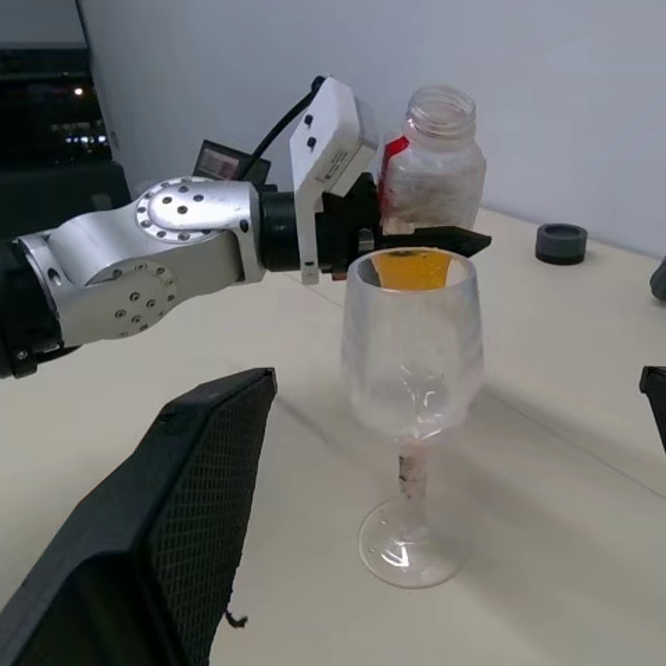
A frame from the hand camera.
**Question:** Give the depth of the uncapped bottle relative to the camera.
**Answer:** ~294 millimeters

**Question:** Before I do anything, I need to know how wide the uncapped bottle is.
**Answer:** ~58 millimeters

